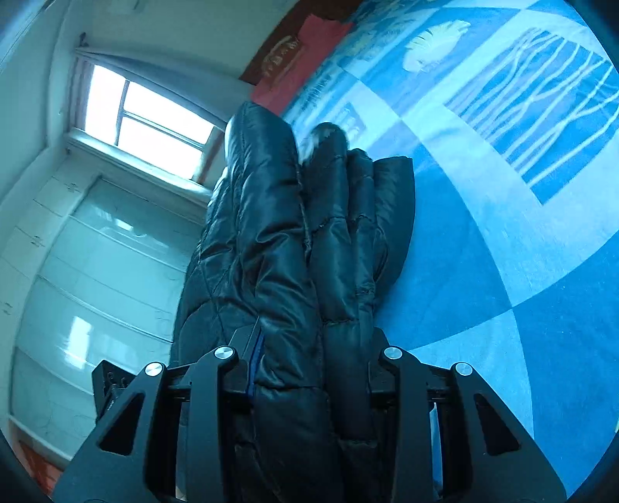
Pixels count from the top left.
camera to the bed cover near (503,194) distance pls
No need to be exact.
The depth is 4 inches.
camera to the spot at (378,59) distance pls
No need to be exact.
The depth is 13 inches.
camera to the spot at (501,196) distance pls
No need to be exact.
The depth is 4 inches.
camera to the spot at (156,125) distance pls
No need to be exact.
The depth is 67 inches.
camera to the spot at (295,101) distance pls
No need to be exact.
The depth is 37 inches.
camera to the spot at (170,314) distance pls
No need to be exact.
The depth is 73 inches.
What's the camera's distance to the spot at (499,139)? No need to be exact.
Depth: 4 inches.
